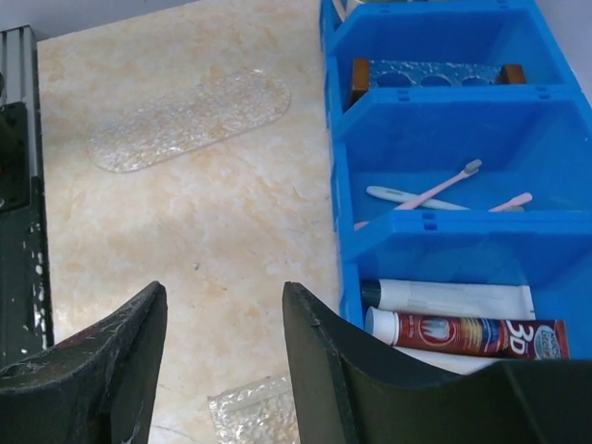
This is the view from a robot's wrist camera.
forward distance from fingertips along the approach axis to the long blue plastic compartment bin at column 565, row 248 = 5.3 in.
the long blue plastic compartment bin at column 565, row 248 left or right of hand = Right.
